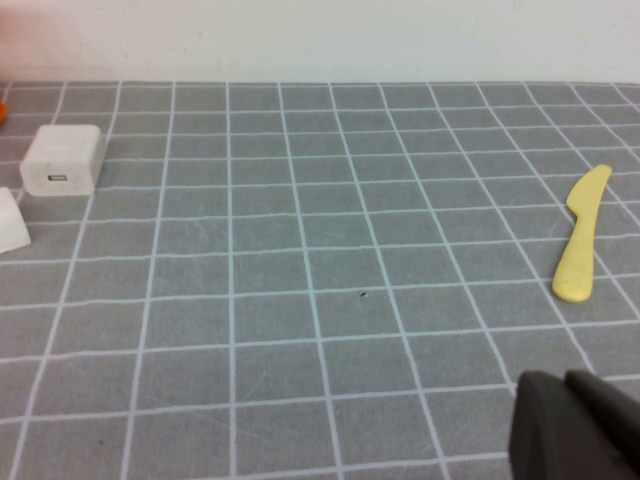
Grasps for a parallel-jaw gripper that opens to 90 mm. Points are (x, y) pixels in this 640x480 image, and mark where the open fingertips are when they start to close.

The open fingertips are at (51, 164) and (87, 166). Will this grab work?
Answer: No

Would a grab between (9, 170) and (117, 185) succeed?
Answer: Yes

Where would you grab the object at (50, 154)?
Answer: [[17, 166], [120, 167]]

